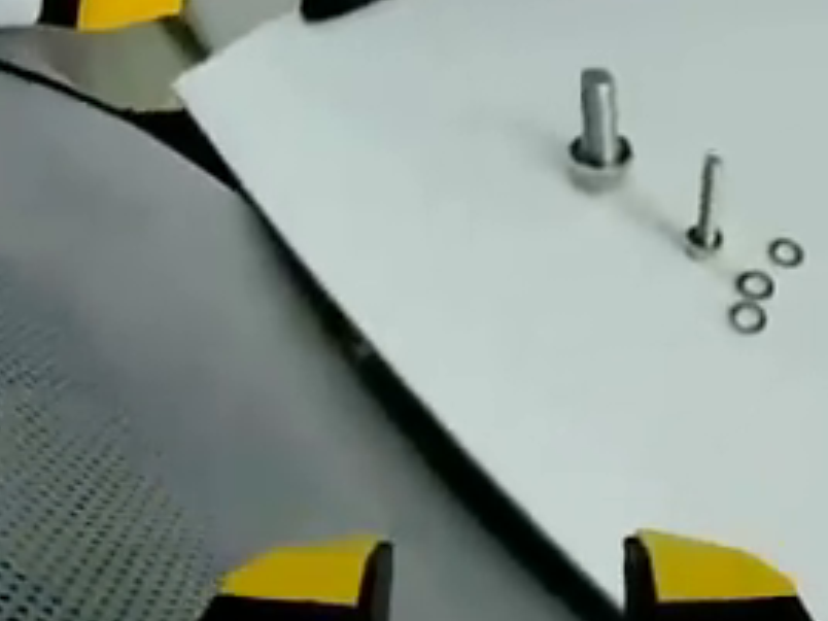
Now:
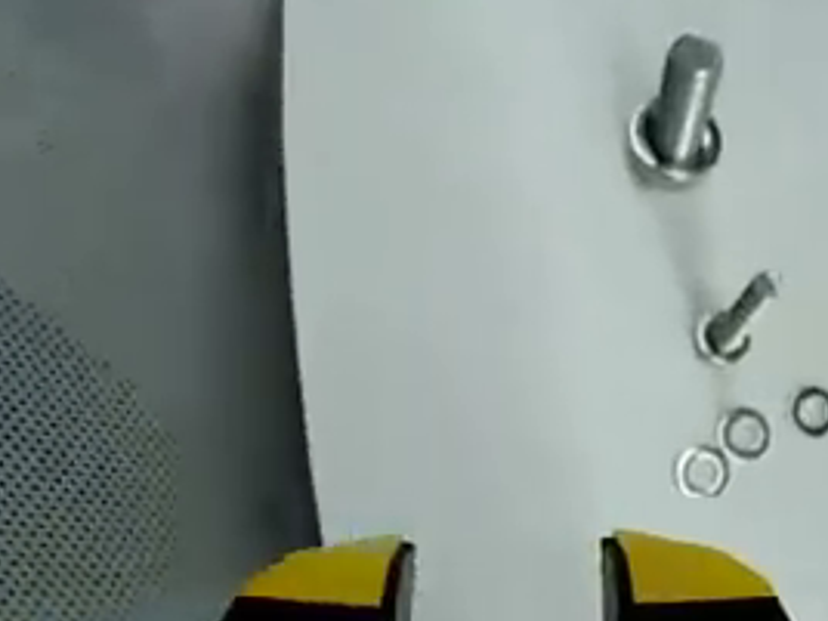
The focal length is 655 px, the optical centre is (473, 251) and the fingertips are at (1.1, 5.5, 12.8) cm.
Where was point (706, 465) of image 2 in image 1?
[745, 312]
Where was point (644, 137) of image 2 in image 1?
[576, 157]
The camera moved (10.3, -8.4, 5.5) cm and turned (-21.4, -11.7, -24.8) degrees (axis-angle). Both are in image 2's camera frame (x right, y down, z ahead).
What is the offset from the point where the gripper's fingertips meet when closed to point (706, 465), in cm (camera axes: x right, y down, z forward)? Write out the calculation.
Match in image 1: (745, 312)
Lens distortion: large, but it mostly cancels out here
Without the rotation = (745, 312) rotated by (21.4, 11.7, 24.8) degrees = (912, 218)
Parallax in y = 218 − 465 = -247 px
Pixels from centre = 218 − 251 = -33 px
Depth = (focal length × move down − pixels from centre × move ahead) ÷ parallax = (655 × (-8.4) − (-33) × 5.5) ÷ (-247) = (-5502 − (-181.5)) ÷ (-247) = -5320.5 ÷ (-247) = 21.5 cm
Right of the camera ≈ 8.3 cm
Down from the camera ≈ 7.7 cm
Offset = (right, down, depth) − fingertips = (8.3, 7.7, 21.5) − (1.1, 5.5, 12.8) = (7.2, 2.2, 8.7) cm
Between the fingers? no
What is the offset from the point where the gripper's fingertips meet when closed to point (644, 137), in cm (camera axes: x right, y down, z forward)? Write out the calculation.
Match in image 1: (576, 157)
Lens distortion: small
Without the rotation = (576, 157) rotated by (21.4, 11.7, 24.8) degrees = (835, -30)
Parallax in x = 835 − 644 = 191 px
Pixels from centre = 835 − 473 = 362 px
Depth = (focal length × move right − pixels from centre × move ahead) ÷ parallax = (655 × 10.3 − 362 × 5.5) ÷ 191 = (6746.5 − 1991) ÷ 191 = 4755.5 ÷ 191 = 24.9 cm
Right of the camera ≈ 6.7 cm
Down from the camera ≈ -4.5 cm
Offset = (right, down, depth) − fingertips = (6.7, -4.5, 24.9) − (1.1, 5.5, 12.8) = (5.6, -10.0, 12.1) cm
Between the fingers? no
